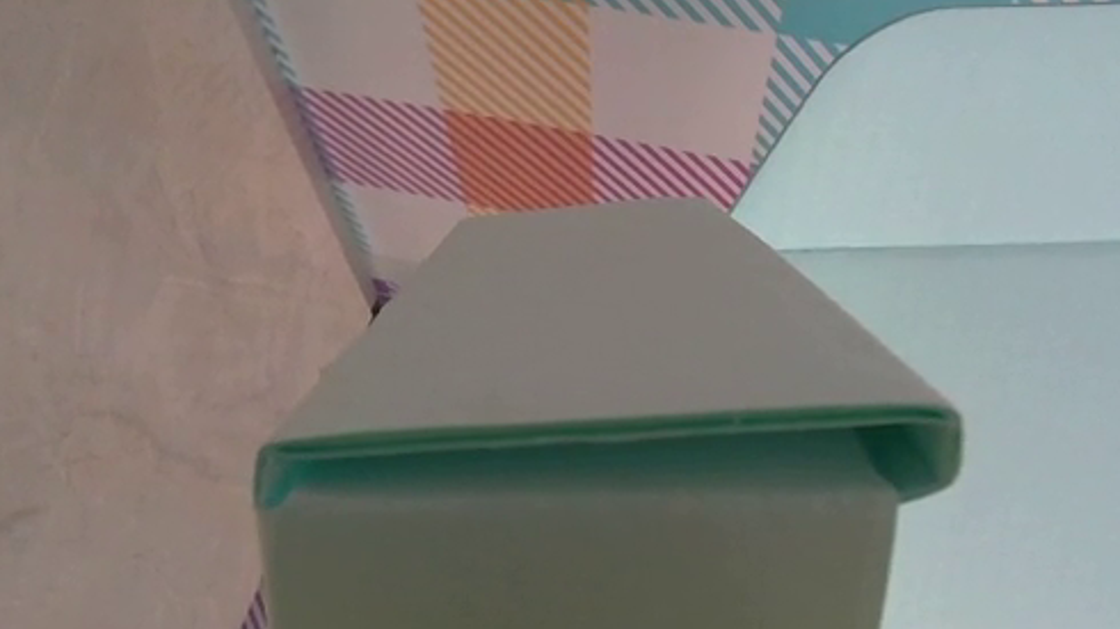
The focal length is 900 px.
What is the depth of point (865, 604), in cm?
5.9
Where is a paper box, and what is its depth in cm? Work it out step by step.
Position in the image: (574, 513)
Edges: (268, 579), (885, 579)
Span in pixels = 885 - 268 = 617 px
Physical span ≈ 4.0 cm
Depth = focal length · physical span / span in pixels = 900 · 4.0 / 617 = 5.8 cm
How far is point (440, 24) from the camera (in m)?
0.452
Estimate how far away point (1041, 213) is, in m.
0.171
